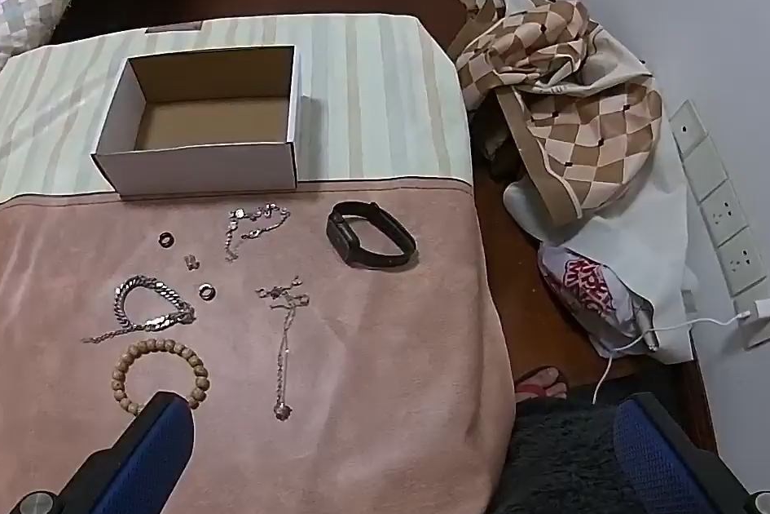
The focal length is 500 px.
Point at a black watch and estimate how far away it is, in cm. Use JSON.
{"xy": [341, 233], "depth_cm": 40.9}
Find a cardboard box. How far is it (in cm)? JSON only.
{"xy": [192, 123], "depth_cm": 47.1}
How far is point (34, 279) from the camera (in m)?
0.382
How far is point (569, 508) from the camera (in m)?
0.290
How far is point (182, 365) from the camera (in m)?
0.375
